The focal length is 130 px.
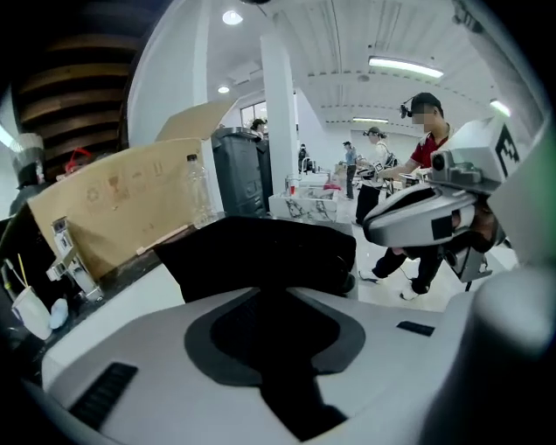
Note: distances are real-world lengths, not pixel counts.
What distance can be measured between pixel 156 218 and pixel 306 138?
195.37 inches

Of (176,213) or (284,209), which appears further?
(284,209)

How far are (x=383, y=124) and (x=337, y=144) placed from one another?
67.30 inches

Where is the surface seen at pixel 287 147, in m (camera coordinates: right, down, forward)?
(0.093, -0.752, 1.211)

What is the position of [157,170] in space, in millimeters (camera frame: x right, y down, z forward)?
(-323, -142, 267)

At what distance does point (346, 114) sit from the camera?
333.9 centimetres

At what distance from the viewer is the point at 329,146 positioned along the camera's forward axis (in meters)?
4.199

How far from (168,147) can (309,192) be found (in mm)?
1102

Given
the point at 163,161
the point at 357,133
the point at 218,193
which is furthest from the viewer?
the point at 357,133

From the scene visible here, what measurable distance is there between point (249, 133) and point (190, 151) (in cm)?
78.5

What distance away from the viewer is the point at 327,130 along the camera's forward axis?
13.167ft

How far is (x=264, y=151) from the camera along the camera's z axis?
1442 mm

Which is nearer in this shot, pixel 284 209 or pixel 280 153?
pixel 284 209

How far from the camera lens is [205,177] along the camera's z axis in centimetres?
35.1

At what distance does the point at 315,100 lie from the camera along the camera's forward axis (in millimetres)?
2868

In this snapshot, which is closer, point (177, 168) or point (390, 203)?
point (390, 203)

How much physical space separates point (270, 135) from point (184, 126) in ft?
3.168

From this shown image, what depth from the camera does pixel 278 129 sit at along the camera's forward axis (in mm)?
1167

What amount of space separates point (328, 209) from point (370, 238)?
2.320ft

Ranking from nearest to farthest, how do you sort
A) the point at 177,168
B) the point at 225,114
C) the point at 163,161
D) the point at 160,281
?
the point at 160,281, the point at 163,161, the point at 177,168, the point at 225,114

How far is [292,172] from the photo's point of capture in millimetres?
1305

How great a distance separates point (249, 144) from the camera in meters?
1.038

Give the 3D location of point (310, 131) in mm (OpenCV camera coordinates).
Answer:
(1138, -3136, 3957)
